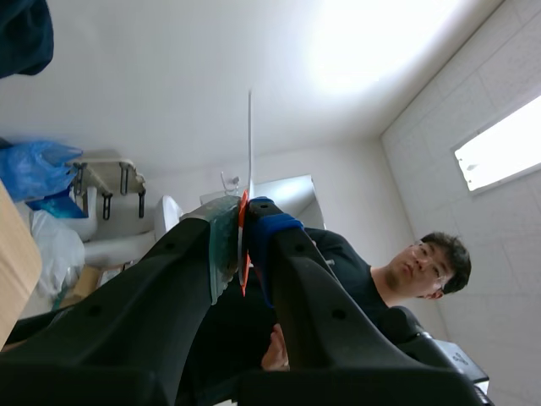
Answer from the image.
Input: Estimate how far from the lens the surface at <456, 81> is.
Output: about 172.3 centimeters
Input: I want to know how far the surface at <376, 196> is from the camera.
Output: about 251.3 centimeters
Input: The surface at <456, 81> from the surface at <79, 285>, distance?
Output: about 237.5 centimeters
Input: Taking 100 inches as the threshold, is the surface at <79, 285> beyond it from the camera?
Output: nope
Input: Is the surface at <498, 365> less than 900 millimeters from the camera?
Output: nope
